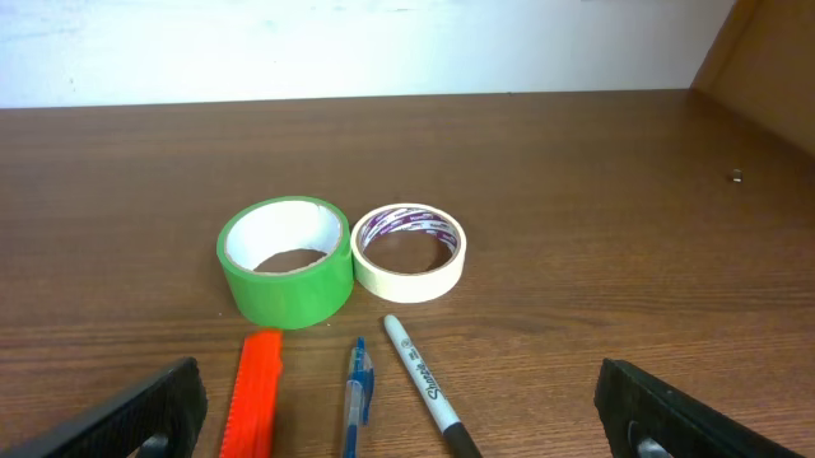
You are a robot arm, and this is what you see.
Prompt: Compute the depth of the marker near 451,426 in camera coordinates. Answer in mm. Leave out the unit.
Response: 225

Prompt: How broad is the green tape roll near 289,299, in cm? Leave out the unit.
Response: 8.3

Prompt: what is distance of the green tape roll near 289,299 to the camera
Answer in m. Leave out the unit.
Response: 0.263

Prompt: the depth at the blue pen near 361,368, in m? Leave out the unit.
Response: 0.254

